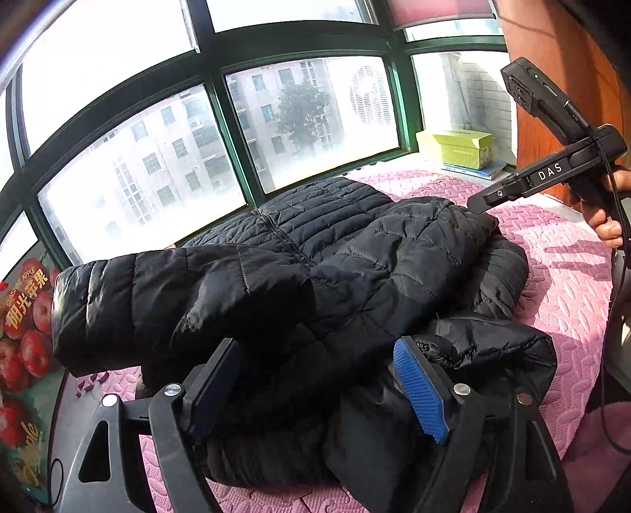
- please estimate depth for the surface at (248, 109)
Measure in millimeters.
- Approx. 513 millimeters.
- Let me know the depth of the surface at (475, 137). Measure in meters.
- Approx. 0.485 meters.
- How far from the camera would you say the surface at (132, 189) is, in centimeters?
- Approx. 45.6 centimeters.
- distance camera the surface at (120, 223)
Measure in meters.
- Approx. 0.470 meters.
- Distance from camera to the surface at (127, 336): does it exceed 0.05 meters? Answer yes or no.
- Yes.
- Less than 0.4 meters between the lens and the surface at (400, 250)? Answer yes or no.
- Yes.
